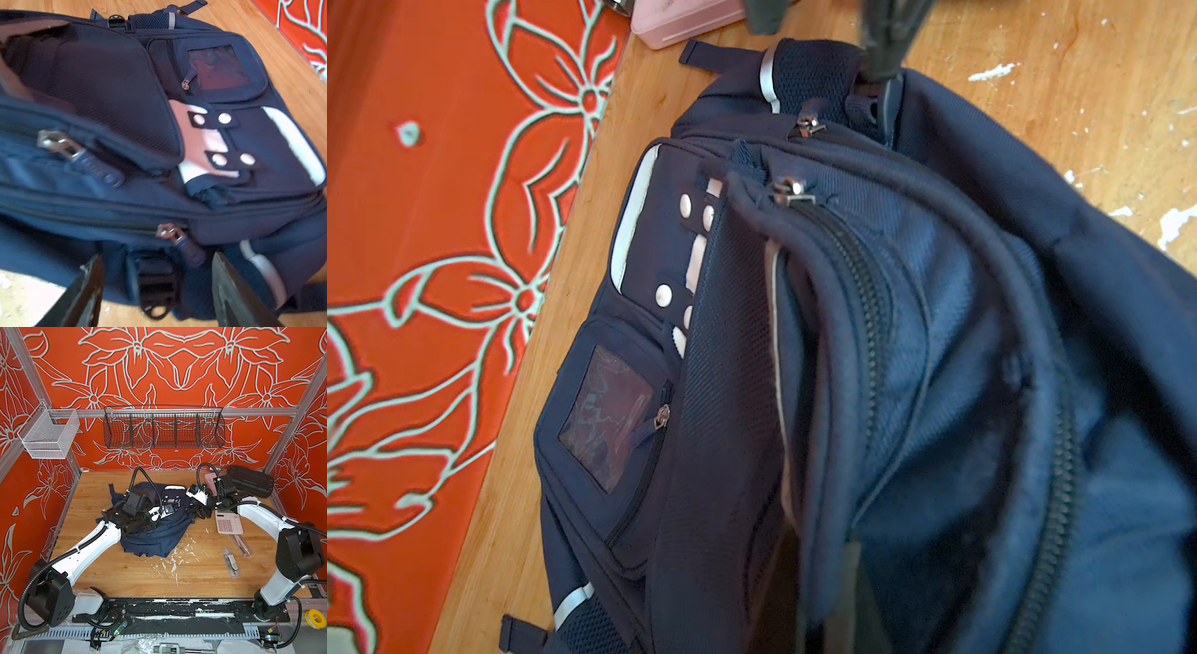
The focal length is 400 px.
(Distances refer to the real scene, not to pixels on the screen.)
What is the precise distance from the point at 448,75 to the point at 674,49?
0.207 m

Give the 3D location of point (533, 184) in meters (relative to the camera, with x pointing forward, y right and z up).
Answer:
(0.480, -0.251, 0.150)

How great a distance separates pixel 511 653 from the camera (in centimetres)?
42.1

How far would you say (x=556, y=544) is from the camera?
340 millimetres

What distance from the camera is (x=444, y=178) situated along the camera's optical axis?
42.2cm

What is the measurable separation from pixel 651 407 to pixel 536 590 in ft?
0.805

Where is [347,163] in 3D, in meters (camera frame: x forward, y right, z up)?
(0.375, -0.338, 0.127)

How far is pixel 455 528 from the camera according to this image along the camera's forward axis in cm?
51.2

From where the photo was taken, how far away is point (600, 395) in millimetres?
336

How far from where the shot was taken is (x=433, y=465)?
1.574ft

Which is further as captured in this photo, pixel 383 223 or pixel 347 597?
pixel 347 597

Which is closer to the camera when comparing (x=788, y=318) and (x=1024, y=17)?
(x=788, y=318)

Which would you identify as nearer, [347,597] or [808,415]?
[808,415]

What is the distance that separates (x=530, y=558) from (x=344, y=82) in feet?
1.351

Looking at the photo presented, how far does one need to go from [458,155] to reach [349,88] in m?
0.077

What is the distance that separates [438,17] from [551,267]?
9.23 inches

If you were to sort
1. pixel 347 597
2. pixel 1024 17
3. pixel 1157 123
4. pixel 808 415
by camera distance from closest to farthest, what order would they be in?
pixel 808 415 → pixel 1157 123 → pixel 1024 17 → pixel 347 597

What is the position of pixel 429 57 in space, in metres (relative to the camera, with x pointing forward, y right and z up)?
(0.391, -0.294, 0.226)

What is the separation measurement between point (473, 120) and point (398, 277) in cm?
15.5

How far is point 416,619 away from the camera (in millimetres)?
506

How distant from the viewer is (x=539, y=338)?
1.562ft

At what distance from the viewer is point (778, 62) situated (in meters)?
0.233

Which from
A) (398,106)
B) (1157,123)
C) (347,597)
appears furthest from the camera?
(347,597)
